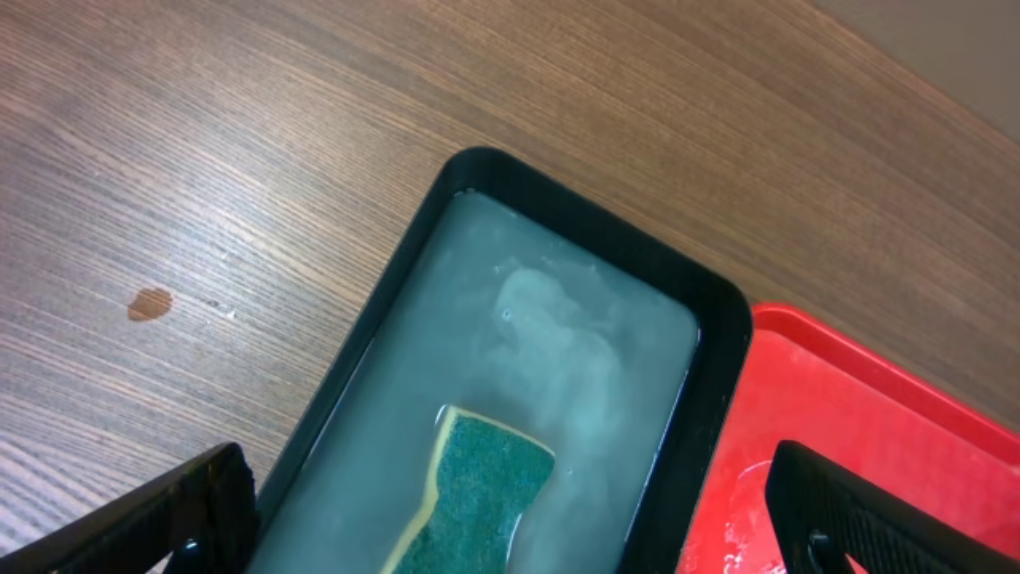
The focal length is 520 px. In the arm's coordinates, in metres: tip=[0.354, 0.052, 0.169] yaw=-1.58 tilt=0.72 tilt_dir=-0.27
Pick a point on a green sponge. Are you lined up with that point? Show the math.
Green sponge: at (490, 467)
Going straight down, the gripper lands at: (428, 432)
Offset right in the image: about 0.032 m
Offset up in the image: about -0.017 m
Image right, in the arm's axes = (cos(yaw), sin(yaw)) = (cos(-1.58), sin(-1.58)) = (-0.009, -1.000)
Image up, in the arm's axes = (-sin(yaw), cos(yaw)) = (1.000, -0.009)
Move = offset right * image right + offset up * image up = 0.032 * (-0.009, -1.000) + (-0.017) * (1.000, -0.009) = (-0.017, -0.032) m
New position = tip + move = (0.354, 0.052) + (-0.017, -0.032) = (0.337, 0.020) m
Distance to move = sqrt((-0.017)^2 + (-0.032)^2) = 0.036 m
Lined up (within 0.02 m)? 0.036 >= 0.02, so no
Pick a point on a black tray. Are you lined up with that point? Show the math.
Black tray: at (483, 169)
Going straight down, the gripper lands at: (428, 432)
Offset right in the image: about 0.021 m
Offset up in the image: about 0.137 m
Image right, in the arm's axes = (cos(yaw), sin(yaw)) = (cos(-1.58), sin(-1.58)) = (-0.009, -1.000)
Image up, in the arm's axes = (-sin(yaw), cos(yaw)) = (1.000, -0.009)
Move = offset right * image right + offset up * image up = 0.021 * (-0.009, -1.000) + 0.137 * (1.000, -0.009) = (0.137, -0.022) m
New position = tip + move = (0.354, 0.052) + (0.137, -0.022) = (0.491, 0.030) m
Distance to move = sqrt(0.137^2 + (-0.022)^2) = 0.139 m
Lined up (within 0.02 m)? 0.139 >= 0.02, so no
